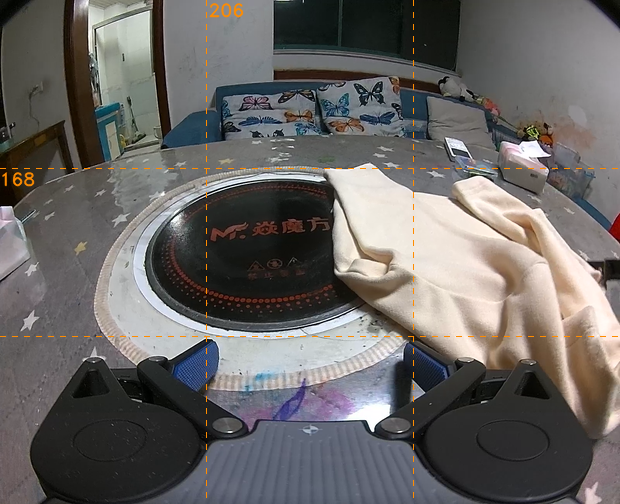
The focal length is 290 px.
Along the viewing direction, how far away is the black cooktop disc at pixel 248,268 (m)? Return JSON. {"estimate_m": 0.22}
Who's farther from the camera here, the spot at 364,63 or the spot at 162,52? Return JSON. {"estimate": "spot at 364,63"}
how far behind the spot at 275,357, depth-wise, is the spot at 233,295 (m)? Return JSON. {"estimate_m": 0.04}
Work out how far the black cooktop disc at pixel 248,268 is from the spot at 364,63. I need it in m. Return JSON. {"estimate_m": 2.64}
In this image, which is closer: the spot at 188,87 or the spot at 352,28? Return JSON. {"estimate": "spot at 188,87"}
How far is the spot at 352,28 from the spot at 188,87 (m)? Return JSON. {"estimate_m": 1.69}
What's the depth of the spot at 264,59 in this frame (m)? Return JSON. {"estimate_m": 1.60}
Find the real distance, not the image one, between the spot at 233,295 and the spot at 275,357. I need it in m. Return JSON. {"estimate_m": 0.06}
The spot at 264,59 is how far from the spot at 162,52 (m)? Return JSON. {"estimate_m": 0.75}
